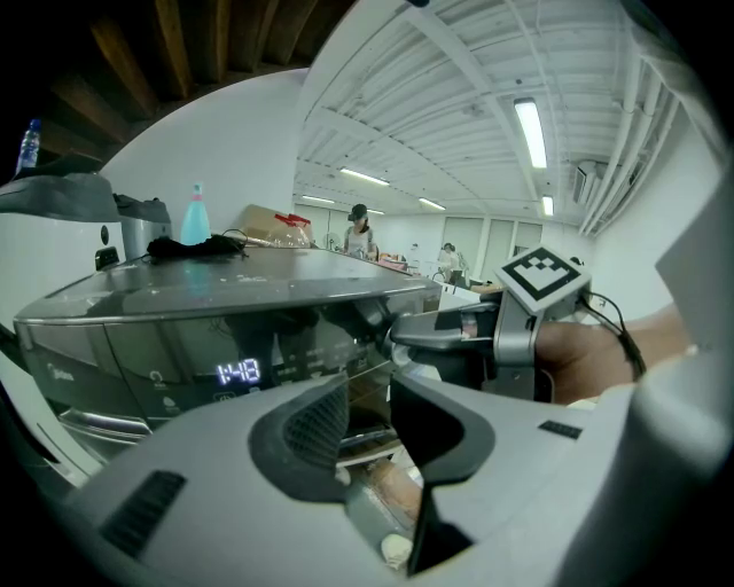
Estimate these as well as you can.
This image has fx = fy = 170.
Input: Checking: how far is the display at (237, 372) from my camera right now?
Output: 11 cm.
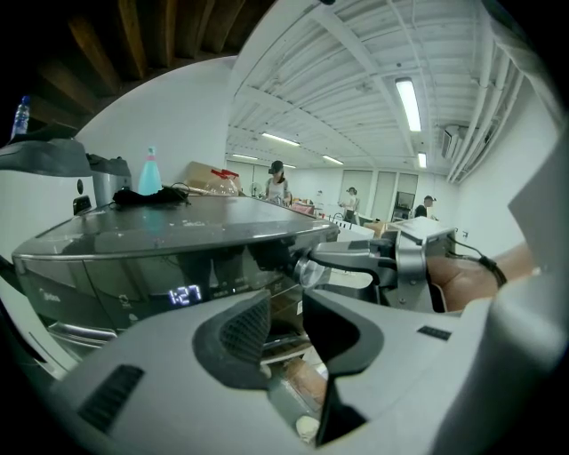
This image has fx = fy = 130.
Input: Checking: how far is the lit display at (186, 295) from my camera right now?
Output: 11 cm.
